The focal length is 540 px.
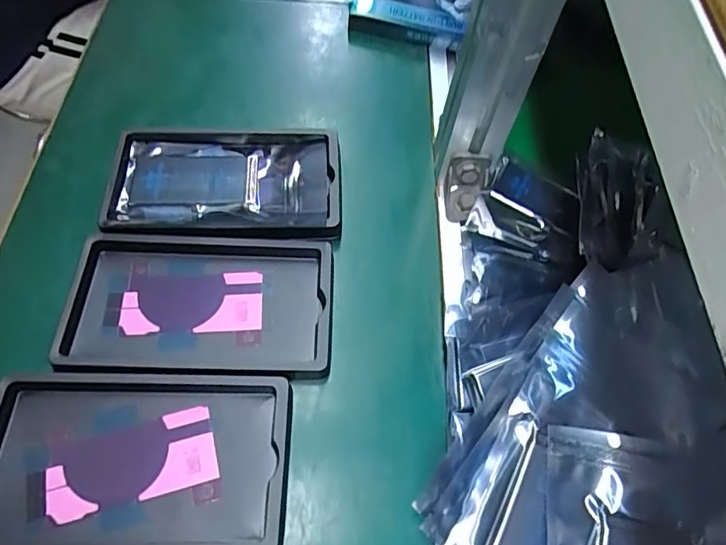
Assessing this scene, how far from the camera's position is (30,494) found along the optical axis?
0.282 m

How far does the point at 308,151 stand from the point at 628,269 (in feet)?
0.750

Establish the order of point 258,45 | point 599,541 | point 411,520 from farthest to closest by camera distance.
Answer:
point 258,45 > point 411,520 > point 599,541

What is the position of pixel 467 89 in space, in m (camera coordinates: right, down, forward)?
(0.066, -0.115, 0.339)

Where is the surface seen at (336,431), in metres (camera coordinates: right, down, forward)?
(-0.015, 0.092, 0.311)

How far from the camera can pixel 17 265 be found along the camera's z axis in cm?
36.8

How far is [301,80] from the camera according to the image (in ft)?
1.689

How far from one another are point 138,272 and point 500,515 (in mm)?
262

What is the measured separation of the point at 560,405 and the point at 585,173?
0.172m

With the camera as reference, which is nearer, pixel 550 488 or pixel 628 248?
pixel 550 488

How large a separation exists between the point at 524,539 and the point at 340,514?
0.095m

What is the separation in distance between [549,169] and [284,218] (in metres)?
0.192

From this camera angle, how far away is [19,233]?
374 mm

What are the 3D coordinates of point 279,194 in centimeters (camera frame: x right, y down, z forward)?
(-5.8, -5.4, 37.2)

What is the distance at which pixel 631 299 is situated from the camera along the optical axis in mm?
303

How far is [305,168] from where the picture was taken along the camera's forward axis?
0.392 meters

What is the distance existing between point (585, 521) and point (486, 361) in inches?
3.57

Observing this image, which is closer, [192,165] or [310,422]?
[310,422]

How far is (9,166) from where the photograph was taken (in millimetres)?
1071

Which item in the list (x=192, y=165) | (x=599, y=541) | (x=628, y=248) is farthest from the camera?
(x=192, y=165)

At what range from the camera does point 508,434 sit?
27.5cm

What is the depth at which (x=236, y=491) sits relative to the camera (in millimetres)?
287

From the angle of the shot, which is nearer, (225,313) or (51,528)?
(51,528)
